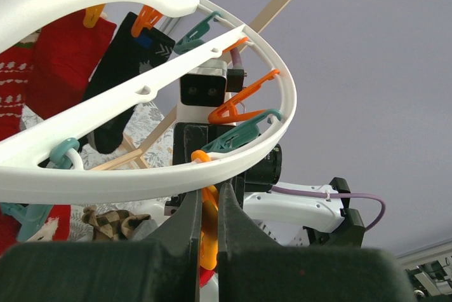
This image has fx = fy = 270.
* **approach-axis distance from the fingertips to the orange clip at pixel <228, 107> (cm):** 11.4
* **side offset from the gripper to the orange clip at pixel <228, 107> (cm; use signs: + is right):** 1.4
